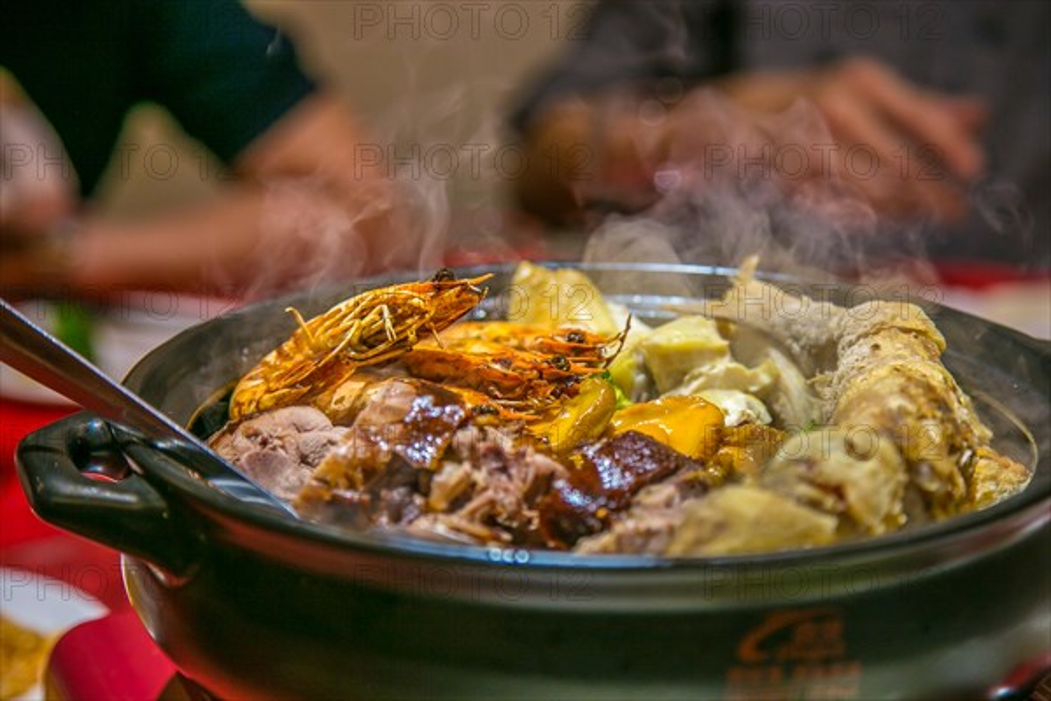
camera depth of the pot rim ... 43 centimetres
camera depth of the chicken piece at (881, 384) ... 51 centimetres
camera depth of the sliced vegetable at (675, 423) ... 55 centimetres
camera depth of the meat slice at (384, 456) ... 50 centimetres
